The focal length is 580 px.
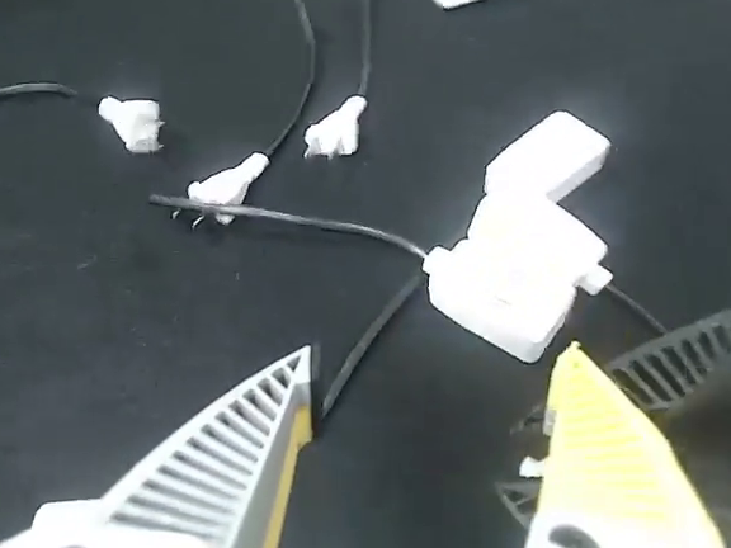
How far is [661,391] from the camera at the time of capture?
123 mm

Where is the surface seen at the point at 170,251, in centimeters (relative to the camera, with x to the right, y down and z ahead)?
(-8.4, -1.0, 24.7)

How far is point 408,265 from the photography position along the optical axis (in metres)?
0.246

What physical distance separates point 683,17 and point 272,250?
0.935 ft

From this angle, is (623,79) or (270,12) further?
(270,12)

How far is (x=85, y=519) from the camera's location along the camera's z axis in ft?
0.248

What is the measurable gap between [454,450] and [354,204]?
0.379 feet

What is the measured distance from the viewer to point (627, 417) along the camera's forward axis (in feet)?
0.320

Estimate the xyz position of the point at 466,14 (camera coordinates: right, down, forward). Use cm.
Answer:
(6.0, -15.4, 34.2)

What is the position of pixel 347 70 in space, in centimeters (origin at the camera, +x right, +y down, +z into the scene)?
(-1.0, -11.1, 31.2)

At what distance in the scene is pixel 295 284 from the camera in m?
0.239

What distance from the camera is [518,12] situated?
344 mm

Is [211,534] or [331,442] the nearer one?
[211,534]

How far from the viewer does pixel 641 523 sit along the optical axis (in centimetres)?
7.7

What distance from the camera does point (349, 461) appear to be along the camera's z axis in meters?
0.203

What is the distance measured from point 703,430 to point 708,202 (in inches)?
7.62

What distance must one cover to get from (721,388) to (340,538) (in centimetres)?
12.8

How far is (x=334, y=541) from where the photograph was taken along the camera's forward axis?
0.190 m

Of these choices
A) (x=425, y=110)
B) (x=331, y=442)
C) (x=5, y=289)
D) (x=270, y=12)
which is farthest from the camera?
(x=270, y=12)

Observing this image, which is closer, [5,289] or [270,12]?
[5,289]

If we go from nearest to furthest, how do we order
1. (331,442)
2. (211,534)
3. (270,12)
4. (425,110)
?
(211,534)
(331,442)
(425,110)
(270,12)

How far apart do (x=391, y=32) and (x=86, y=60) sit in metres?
0.172

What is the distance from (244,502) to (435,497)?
129mm
